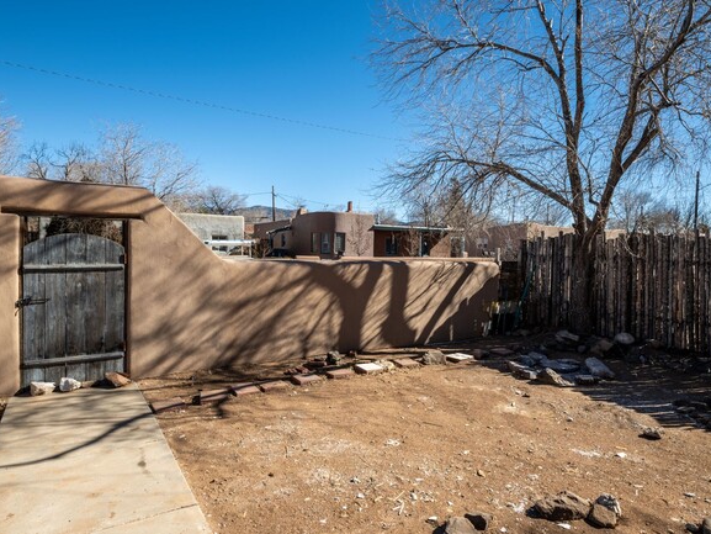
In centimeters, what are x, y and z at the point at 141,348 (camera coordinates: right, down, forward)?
(-282, 107, 620)

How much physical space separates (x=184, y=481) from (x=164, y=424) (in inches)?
52.1

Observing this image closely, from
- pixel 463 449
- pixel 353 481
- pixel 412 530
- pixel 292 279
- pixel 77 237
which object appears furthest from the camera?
pixel 292 279

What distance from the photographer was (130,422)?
473cm

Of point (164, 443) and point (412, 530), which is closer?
point (412, 530)

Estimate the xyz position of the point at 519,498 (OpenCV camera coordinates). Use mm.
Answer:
(1187, 1677, 3410)

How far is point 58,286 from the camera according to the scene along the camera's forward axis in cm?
569

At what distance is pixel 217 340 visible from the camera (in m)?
6.85

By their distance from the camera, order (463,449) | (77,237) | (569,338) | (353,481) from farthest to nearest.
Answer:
(569,338)
(77,237)
(463,449)
(353,481)

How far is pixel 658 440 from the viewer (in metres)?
4.68

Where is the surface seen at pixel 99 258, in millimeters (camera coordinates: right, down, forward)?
(-3234, -108, 5954)

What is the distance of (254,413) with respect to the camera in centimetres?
509

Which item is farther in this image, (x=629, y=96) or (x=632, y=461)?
(x=629, y=96)

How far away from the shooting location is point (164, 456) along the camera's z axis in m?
3.97

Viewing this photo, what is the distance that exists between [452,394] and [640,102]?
646 cm

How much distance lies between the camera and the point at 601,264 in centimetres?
956

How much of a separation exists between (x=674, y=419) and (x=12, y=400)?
7.41 meters

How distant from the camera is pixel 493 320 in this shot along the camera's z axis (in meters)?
10.4

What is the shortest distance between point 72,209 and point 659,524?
21.0 ft

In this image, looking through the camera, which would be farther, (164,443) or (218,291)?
(218,291)

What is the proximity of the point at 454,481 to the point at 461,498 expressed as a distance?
27cm

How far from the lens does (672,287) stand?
830 cm

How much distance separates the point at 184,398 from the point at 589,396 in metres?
5.09
